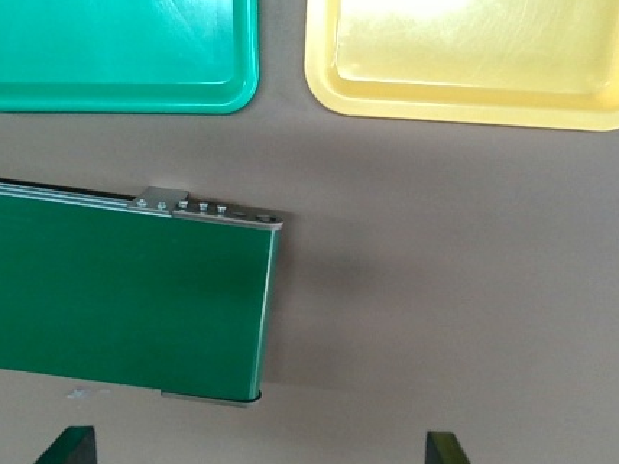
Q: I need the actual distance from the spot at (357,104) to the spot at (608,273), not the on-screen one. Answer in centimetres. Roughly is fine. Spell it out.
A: twenty-seven centimetres
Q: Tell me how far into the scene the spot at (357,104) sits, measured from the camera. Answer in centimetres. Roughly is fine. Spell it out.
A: forty-three centimetres
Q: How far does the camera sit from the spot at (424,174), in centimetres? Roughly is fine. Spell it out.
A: forty-seven centimetres
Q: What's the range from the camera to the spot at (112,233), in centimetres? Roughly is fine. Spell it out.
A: forty-two centimetres
